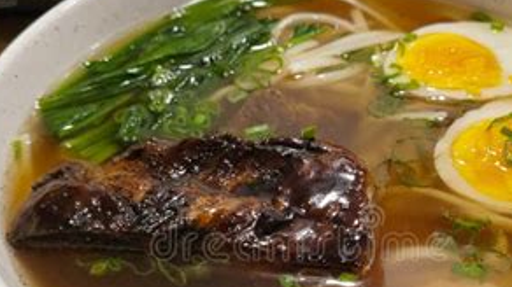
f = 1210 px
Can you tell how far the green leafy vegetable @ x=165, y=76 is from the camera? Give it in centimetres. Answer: 39.2 cm
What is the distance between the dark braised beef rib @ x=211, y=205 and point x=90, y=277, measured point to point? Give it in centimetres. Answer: 3.8 cm
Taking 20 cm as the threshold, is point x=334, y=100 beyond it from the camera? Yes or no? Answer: yes
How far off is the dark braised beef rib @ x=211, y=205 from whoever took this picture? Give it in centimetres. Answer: 32.6 cm
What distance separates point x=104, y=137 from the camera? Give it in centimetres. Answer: 36.9 cm
